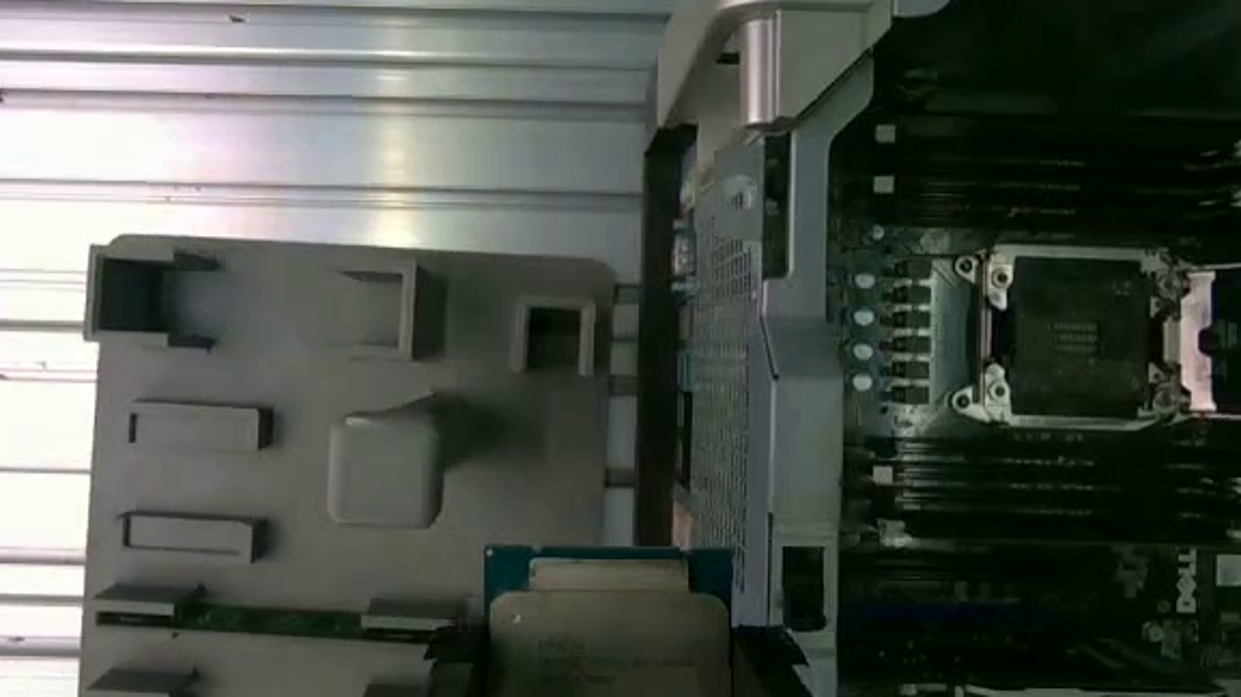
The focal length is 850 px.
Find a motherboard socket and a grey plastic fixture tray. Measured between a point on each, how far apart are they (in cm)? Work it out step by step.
Motherboard socket: pixel (1076, 334), depth ≈ 34.9 cm
Grey plastic fixture tray: pixel (304, 519), depth ≈ 36.0 cm
Gap in the image plane ≈ 33.2 cm
Depth gap = 36.0 - 34.9 = 1.1 cm
Straight-line distance = sqrt(gap in the image plane^2 + depth gap^2) = sqrt(33.2^2 + 1.1^2) = 33.2 cm
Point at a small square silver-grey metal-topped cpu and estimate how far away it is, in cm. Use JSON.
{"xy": [607, 670], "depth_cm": 14.5}
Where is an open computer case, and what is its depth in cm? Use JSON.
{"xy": [796, 237], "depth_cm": 21.5}
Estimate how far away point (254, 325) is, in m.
0.36
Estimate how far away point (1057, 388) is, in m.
0.35
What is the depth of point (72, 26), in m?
0.37
